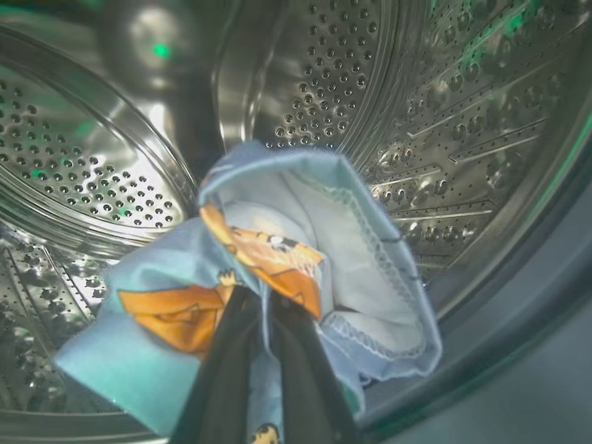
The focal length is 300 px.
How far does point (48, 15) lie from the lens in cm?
23.2

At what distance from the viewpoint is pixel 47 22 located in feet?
0.77

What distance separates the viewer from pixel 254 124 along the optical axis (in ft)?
1.08

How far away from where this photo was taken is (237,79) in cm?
30.1

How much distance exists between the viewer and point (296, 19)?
0.29 m

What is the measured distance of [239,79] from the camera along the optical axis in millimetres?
301

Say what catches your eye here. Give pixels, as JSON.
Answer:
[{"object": "clothes", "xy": [361, 259]}]

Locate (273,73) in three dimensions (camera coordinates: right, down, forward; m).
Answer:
(-0.023, -0.148, 0.313)

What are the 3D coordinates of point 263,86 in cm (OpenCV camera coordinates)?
(-3.3, -13.7, 31.6)

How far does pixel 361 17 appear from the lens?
0.30m

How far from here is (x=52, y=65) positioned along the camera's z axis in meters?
0.26
